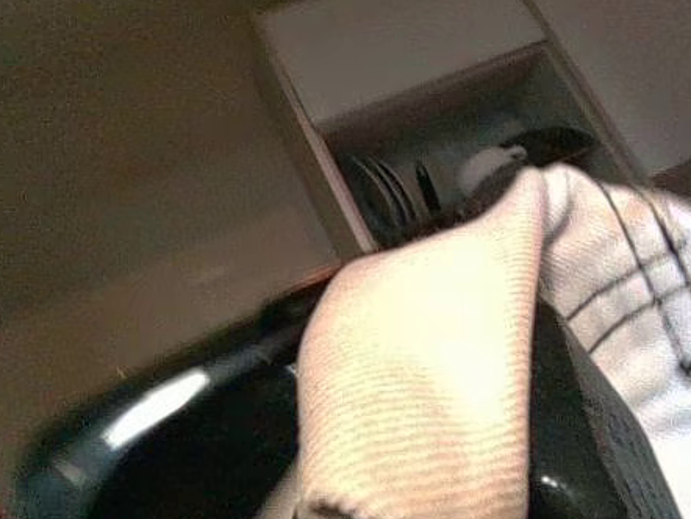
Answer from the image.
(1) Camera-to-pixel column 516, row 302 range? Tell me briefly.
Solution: Pixel column 516, row 302 has a depth from the camera of 2.7 inches.
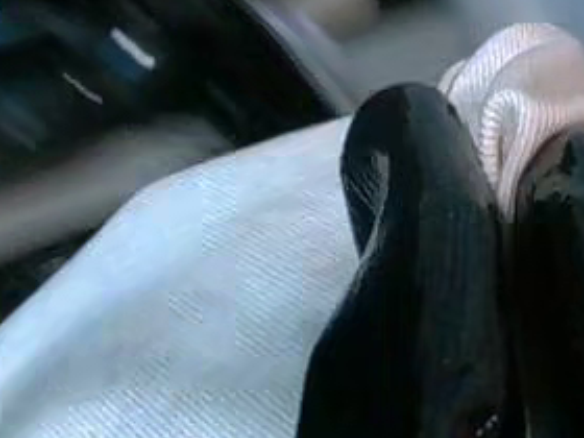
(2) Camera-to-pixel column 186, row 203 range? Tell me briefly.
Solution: Pixel column 186, row 203 has a depth from the camera of 5.3 inches.
